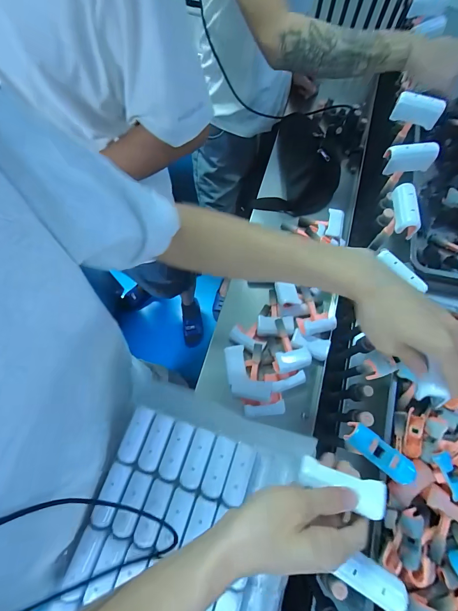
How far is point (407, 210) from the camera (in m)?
0.43
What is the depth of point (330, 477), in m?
0.27
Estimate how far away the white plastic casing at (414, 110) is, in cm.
52.9
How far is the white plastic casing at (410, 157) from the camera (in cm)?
48.1
